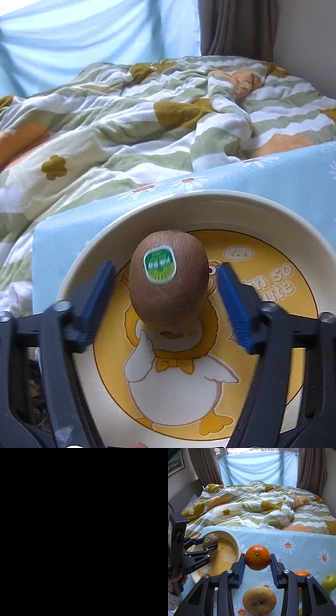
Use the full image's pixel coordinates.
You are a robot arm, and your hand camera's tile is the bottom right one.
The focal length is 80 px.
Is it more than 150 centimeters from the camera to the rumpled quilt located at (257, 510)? nope
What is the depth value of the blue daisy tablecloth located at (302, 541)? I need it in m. 0.227 meters
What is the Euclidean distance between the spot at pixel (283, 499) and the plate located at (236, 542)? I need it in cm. 68.8 centimeters
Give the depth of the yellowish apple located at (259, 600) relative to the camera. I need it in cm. 10.5 centimeters
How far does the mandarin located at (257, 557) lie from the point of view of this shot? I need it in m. 0.096 meters
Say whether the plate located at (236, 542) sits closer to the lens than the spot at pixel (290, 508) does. yep
